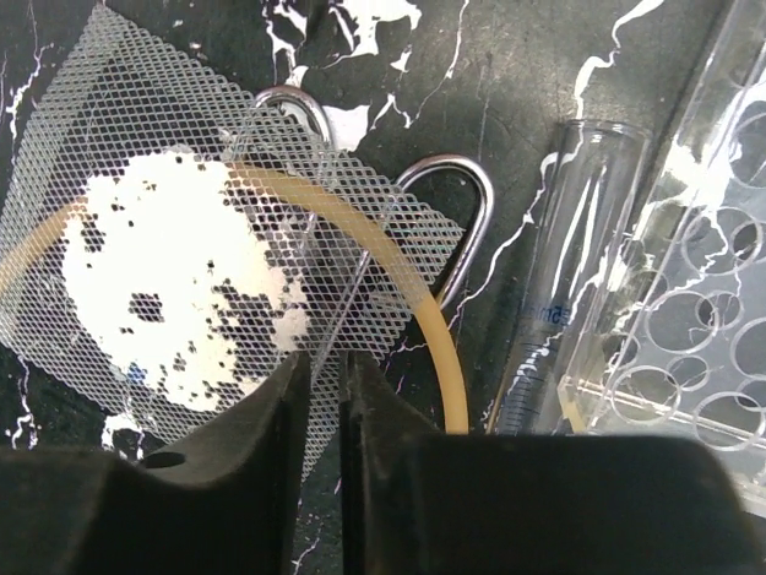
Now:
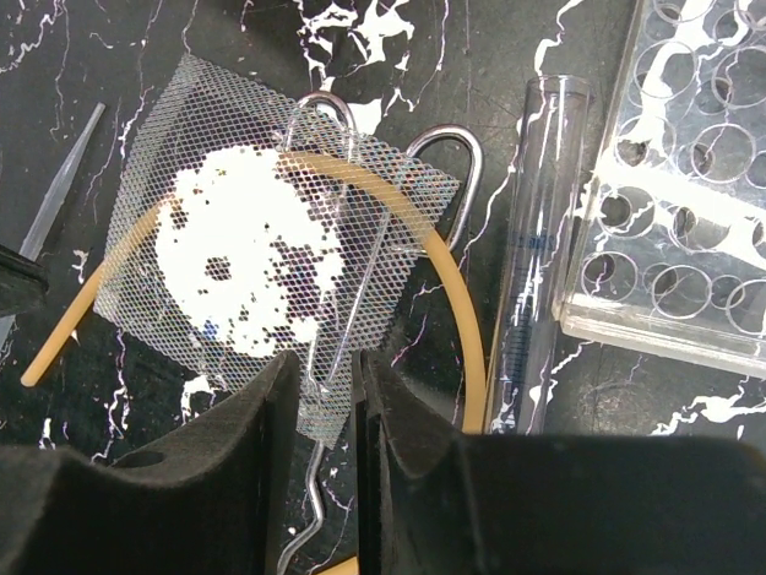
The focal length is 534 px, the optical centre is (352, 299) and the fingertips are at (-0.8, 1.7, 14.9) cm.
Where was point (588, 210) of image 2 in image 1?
[611, 276]
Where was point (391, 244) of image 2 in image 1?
[368, 299]
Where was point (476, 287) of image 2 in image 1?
[467, 351]
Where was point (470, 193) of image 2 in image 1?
[473, 242]
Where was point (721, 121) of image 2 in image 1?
out of view
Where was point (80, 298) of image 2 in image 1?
out of view
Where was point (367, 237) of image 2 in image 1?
[337, 286]
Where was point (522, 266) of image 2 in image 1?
[529, 341]
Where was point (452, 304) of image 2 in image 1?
[438, 370]
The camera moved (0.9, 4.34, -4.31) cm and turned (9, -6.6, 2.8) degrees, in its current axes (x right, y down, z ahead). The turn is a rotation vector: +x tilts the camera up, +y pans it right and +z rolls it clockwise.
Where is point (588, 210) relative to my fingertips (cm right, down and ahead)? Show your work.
Match in image 1: (611, 276)
Lens distortion: small
Corrected for the turn = (611, 276) rotated by (-9, 6.6, -2.8) degrees = (694, 346)
Shift in y = 346 - 210 = 136 px
Pixels from centre = 346 - 299 = 47 px
Depth = (focal length * move down - pixels from centre * move ahead) / shift = (534 * 4.34 - 47 * (-4.31)) / 136 = (2317.56 - (-202.57)) / 136 = 2520.13 / 136 = 18.5 cm
Right of the camera = (x - centre x) * depth / focal length = (588 - 352) * 18.5 / 534 = 8.2 cm
Down from the camera = (y - centre y) * depth / focal length = (210 - 299) * 18.5 / 534 = -3.1 cm
Offset = (right, down, depth) - fingertips = (8.2, -3.1, 18.5) - (-0.8, 1.7, 14.9) = (9.0, -4.8, 3.6) cm
Between the fingers? no
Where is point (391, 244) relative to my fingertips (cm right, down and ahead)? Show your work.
Match in image 1: (368, 299)
Lens distortion: small
Corrected for the turn = (368, 299) rotated by (-9, 6.6, -2.8) degrees = (433, 382)
Shift in y = 382 - 244 = 138 px
Pixels from centre = 382 - 299 = 83 px
Depth = (focal length * move down - pixels from centre * move ahead) / shift = (534 * 4.34 - 83 * (-4.31)) / 138 = (2317.56 - (-357.73)) / 138 = 2675.29 / 138 = 19.4 cm
Right of the camera = (x - centre x) * depth / focal length = (391 - 352) * 19.4 / 534 = 1.4 cm
Down from the camera = (y - centre y) * depth / focal length = (244 - 299) * 19.4 / 534 = -2.0 cm
Offset = (right, down, depth) - fingertips = (1.4, -2.0, 19.4) - (-0.8, 1.7, 14.9) = (2.2, -3.7, 4.5) cm
Between the fingers? no
